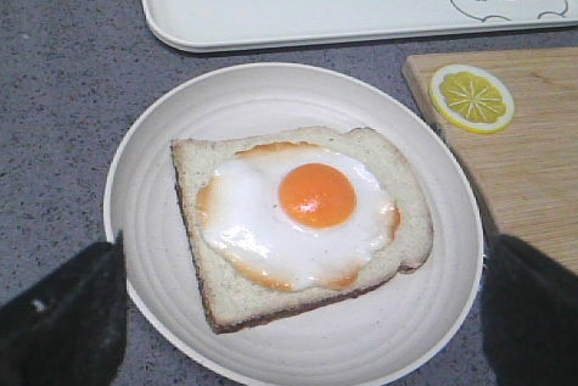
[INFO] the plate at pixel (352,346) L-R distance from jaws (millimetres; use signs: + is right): 27
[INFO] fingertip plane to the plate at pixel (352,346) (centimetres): 14.3
